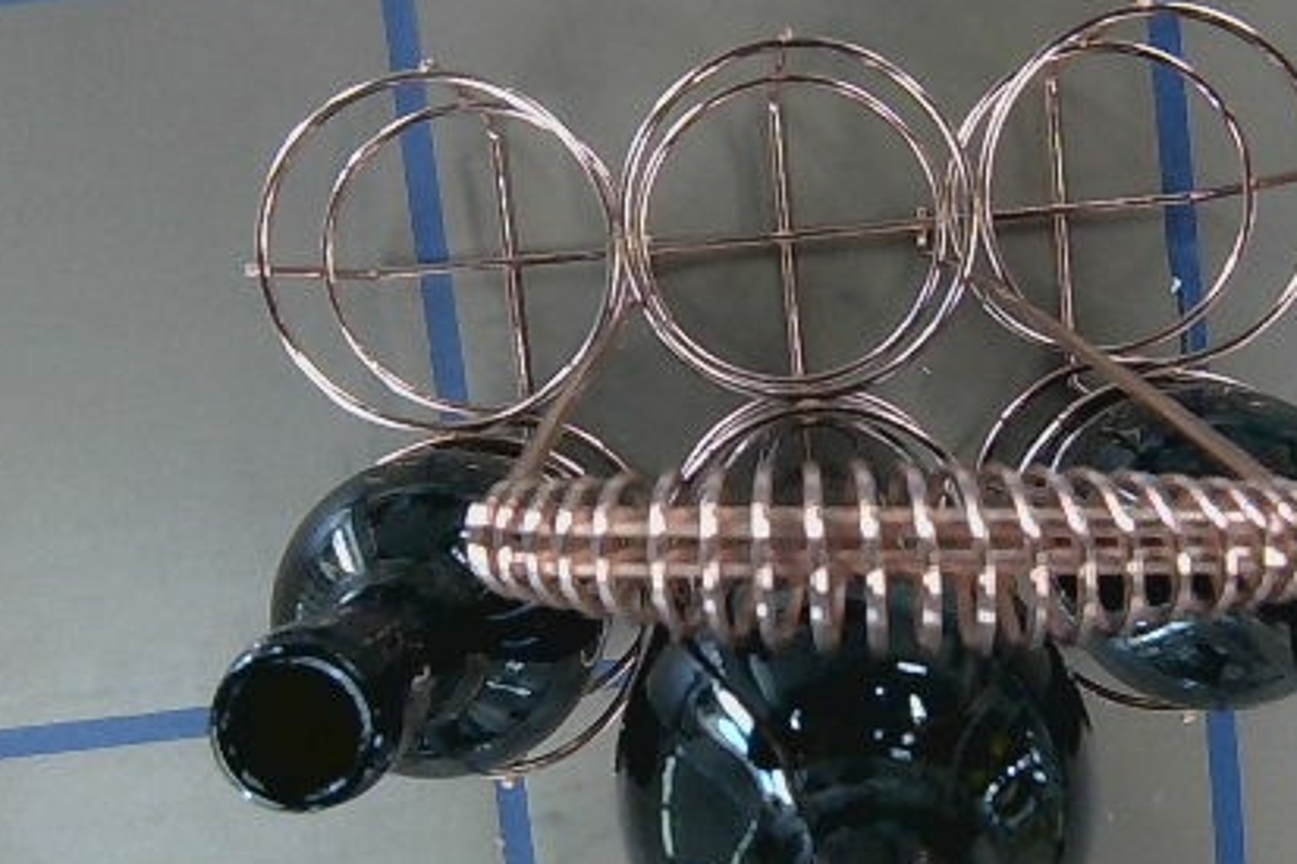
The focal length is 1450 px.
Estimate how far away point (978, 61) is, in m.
0.456
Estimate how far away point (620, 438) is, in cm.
46.8
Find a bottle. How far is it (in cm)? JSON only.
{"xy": [387, 664], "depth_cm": 22.7}
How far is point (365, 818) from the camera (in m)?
0.484
